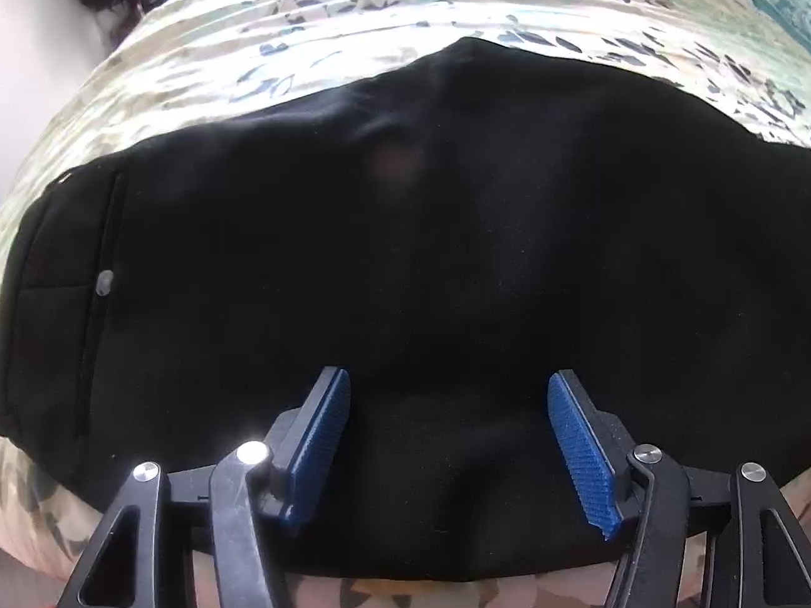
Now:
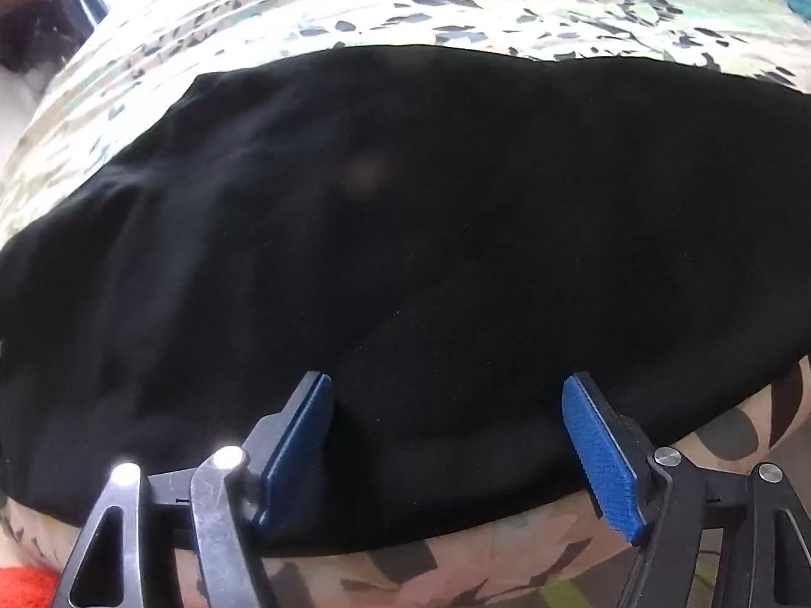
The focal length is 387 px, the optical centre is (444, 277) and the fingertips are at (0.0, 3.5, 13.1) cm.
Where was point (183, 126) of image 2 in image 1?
[450, 82]
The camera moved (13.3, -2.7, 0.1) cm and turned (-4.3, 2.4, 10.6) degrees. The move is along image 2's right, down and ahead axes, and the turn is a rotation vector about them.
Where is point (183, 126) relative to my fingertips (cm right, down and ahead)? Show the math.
In image 1: (450, 82)
Lens distortion: too large to triangulate
Depth by eye ~ 17.3 cm
Right of the camera ~ -15.0 cm
Down from the camera ~ -8.7 cm
From the fingertips = (right, down, depth) - fingertips = (-15.0, -8.7, 17.3) - (0.0, 3.5, 13.1) = (-15.0, -12.2, 4.2) cm
Is that point where the fingertips would close? no
